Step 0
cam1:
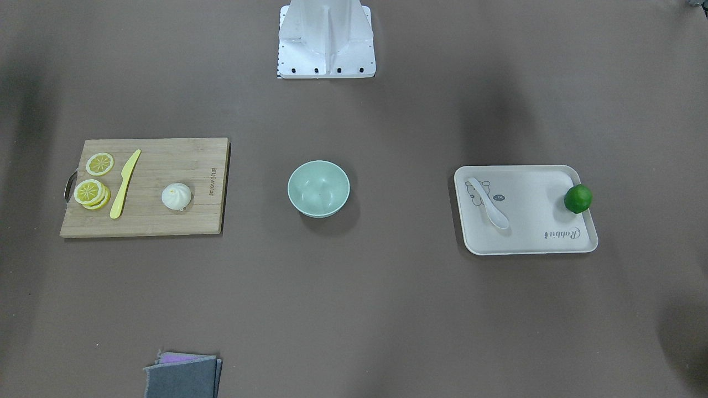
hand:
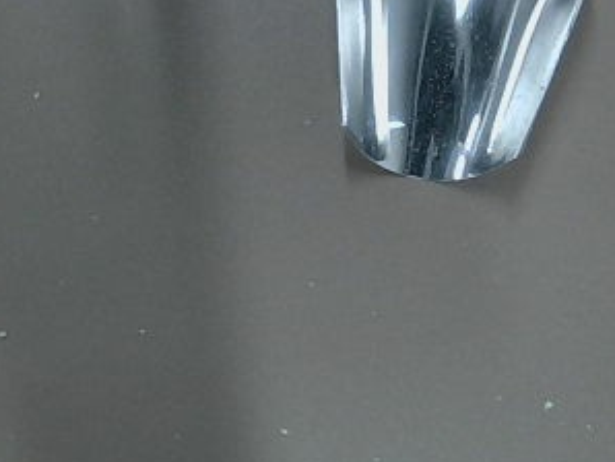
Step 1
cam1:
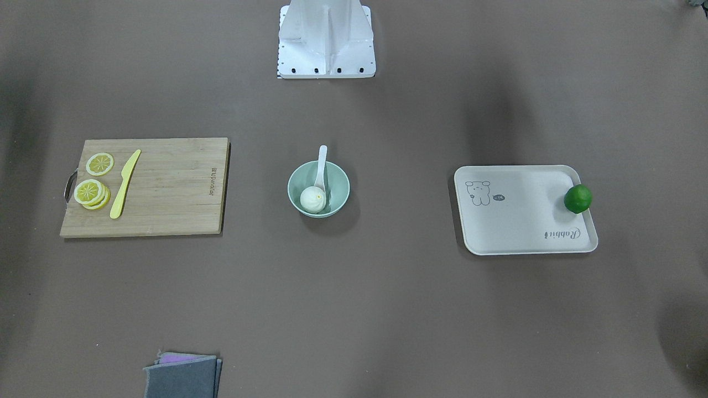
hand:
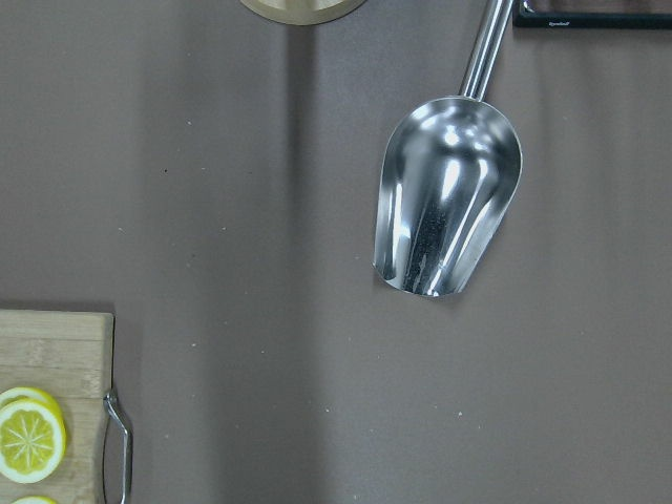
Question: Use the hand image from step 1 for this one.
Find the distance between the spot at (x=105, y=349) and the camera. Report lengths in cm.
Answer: 37.9

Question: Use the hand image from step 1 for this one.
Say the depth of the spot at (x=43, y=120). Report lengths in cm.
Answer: 40.5

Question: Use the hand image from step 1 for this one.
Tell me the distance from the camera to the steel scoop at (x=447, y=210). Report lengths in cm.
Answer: 35.8

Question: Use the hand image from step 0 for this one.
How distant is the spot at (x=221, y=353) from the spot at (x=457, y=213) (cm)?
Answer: 10.8

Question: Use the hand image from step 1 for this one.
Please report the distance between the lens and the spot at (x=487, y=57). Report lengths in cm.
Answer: 34.4

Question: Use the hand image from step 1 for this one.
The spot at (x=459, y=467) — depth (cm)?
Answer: 37.5

